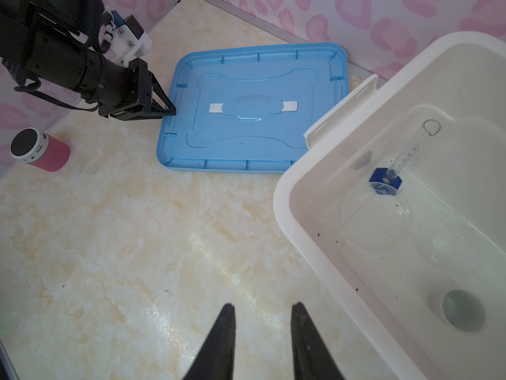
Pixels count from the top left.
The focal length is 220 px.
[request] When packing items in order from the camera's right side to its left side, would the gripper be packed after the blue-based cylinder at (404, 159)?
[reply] Yes.
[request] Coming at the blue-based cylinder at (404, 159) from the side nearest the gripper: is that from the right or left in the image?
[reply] Left.
